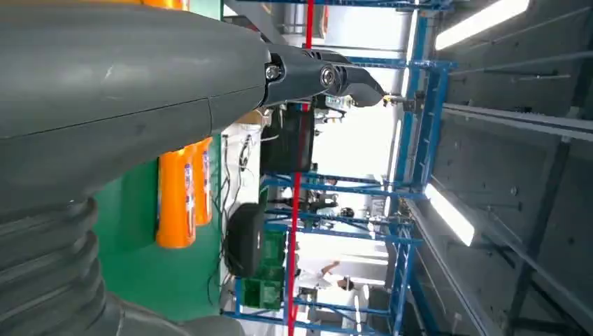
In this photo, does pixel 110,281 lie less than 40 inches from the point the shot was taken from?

yes

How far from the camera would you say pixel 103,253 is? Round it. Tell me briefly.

The z-distance from the camera to pixel 103,253 is 20 inches.

